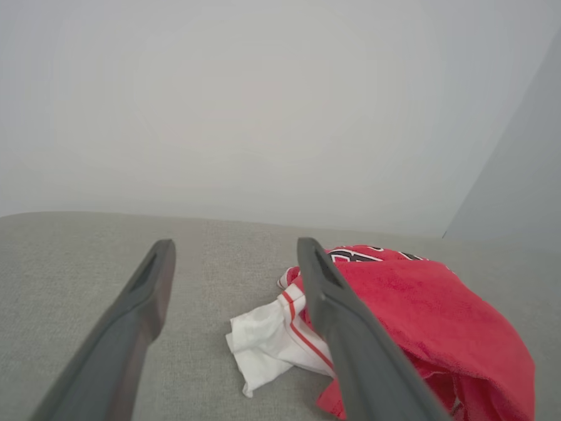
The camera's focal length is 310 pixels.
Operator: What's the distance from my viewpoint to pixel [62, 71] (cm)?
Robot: 44.6 cm
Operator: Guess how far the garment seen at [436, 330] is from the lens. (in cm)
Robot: 24.1 cm
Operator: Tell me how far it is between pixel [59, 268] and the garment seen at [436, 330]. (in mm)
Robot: 377 mm
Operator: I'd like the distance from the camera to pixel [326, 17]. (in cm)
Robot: 51.3 cm
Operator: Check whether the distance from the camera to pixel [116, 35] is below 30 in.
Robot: yes
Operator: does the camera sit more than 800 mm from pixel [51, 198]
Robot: no
